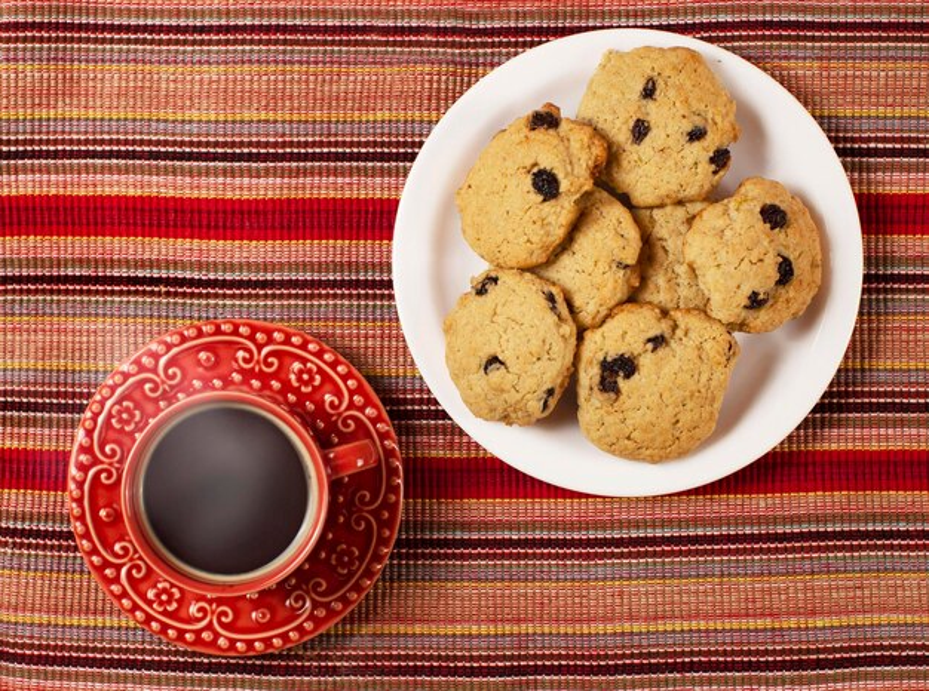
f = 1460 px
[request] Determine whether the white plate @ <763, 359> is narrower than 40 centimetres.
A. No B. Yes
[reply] B.
